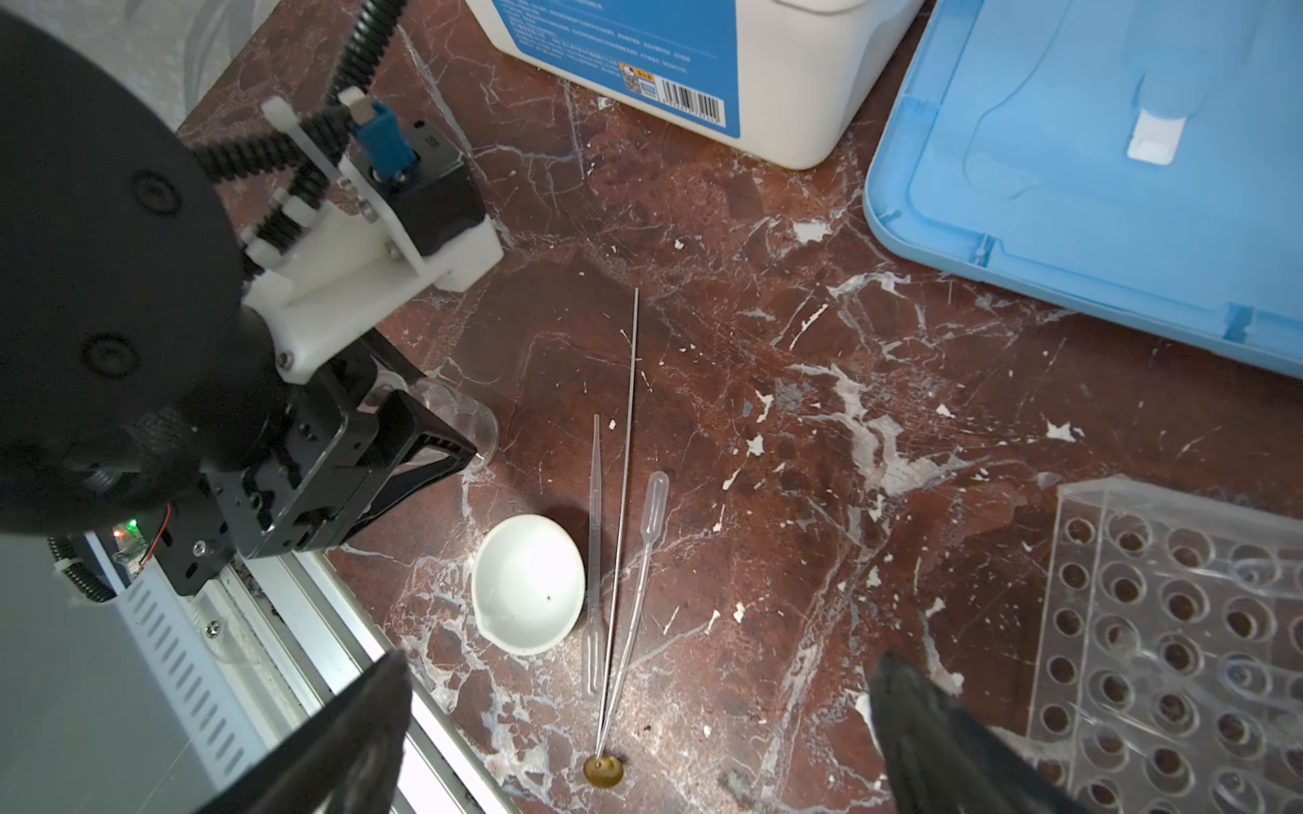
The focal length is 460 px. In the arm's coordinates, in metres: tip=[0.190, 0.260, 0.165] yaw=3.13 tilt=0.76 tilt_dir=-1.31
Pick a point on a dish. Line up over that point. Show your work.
Dish: pixel (528, 591)
Where the gripper would land: (704, 590)
Gap right in the picture ≈ -0.097 m
Gap up in the picture ≈ -0.001 m
Picture right, in the arm's axes = (cos(yaw), sin(yaw)) = (cos(3.13), sin(3.13)) = (-1.000, 0.012)
Picture up, in the arm's axes = (-sin(yaw), cos(yaw)) = (-0.012, -1.000)
Move = gap right × picture right + gap up × picture up = -0.097 × (-1.000, 0.012) + (-0.001) × (-0.012, -1.000) = (0.097, 0.000) m
Target = tip + move = (0.190, 0.260) + (0.097, 0.000) = (0.287, 0.260) m
Length of the move = √(0.097² + 0.000²) = 0.097 m
Already lined up (within 0.02 m)? 0.097 ≥ 0.02, so no
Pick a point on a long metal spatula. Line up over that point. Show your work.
Long metal spatula: pixel (624, 507)
Where the gripper would land: (704, 590)
Gap right in the picture ≈ -0.042 m
Gap up in the picture ≈ 0.042 m
Picture right, in the arm's axes = (cos(yaw), sin(yaw)) = (cos(3.13), sin(3.13)) = (-1.000, 0.012)
Picture up, in the arm's axes = (-sin(yaw), cos(yaw)) = (-0.012, -1.000)
Move = gap right × picture right + gap up × picture up = -0.042 × (-1.000, 0.012) + 0.042 × (-0.012, -1.000) = (0.041, -0.043) m
Target = tip + move = (0.190, 0.260) + (0.041, -0.043) = (0.231, 0.217) m
Length of the move = √(0.041² + (-0.043)²) = 0.059 m
Already lined up (within 0.02 m)? 0.059 ≥ 0.02, so no
